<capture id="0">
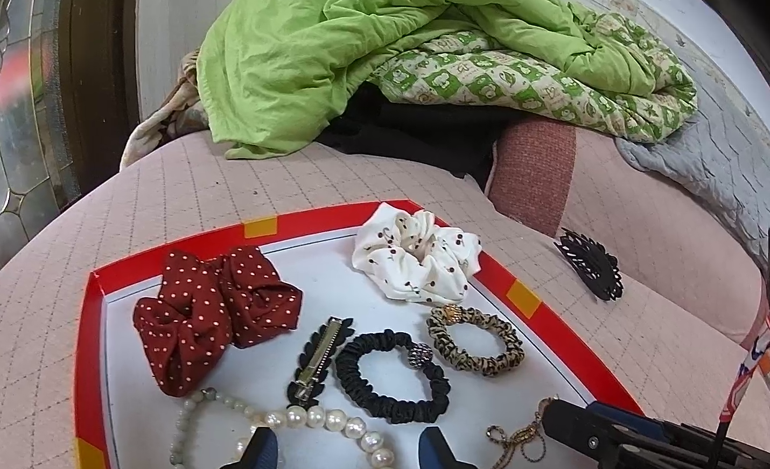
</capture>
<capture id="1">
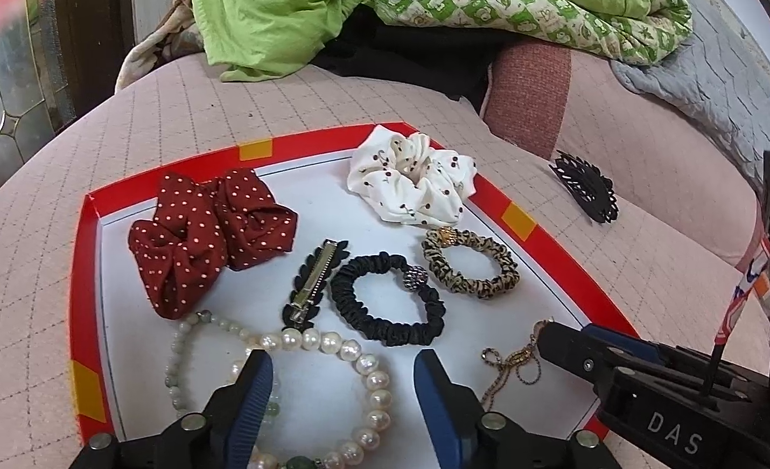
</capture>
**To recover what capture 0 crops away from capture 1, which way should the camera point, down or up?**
down

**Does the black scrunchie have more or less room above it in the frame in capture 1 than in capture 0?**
less

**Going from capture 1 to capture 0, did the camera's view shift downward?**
no

